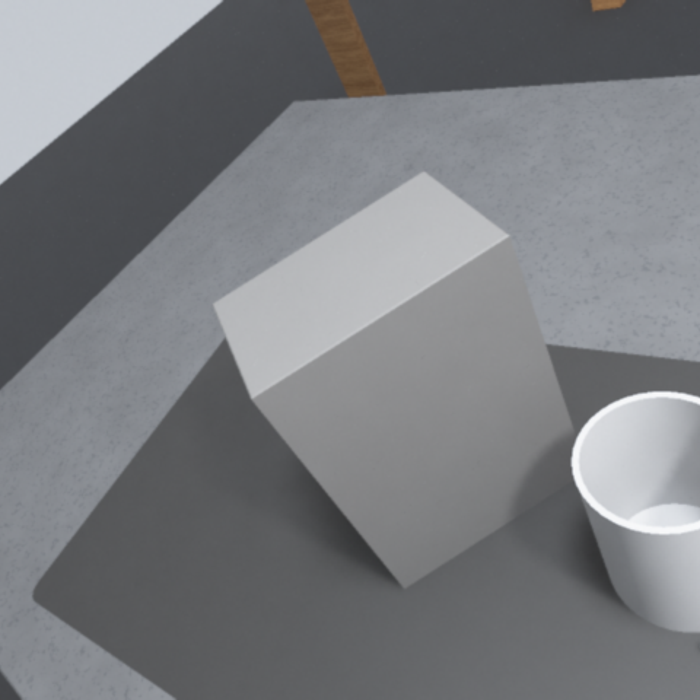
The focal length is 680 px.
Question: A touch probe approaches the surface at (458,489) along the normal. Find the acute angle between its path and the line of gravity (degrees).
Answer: 90 degrees

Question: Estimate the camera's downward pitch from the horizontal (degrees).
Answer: 40 degrees

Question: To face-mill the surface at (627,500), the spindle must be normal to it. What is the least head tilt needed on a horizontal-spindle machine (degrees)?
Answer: 0 degrees

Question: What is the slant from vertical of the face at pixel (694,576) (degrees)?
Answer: 0 degrees

